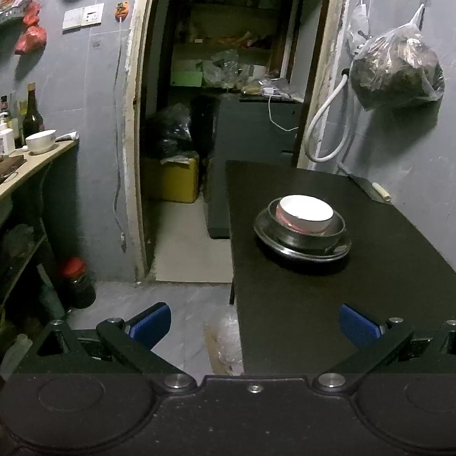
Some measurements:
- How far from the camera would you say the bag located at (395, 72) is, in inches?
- It's roughly 18.5 inches from the lens.
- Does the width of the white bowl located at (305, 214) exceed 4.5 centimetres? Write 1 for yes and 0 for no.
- 1
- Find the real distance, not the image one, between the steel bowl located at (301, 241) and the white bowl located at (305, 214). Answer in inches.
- roughly 1.6 inches
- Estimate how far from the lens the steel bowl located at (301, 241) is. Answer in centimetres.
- 37.9 centimetres.
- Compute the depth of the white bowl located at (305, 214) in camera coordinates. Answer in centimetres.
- Estimated at 38.6 centimetres.
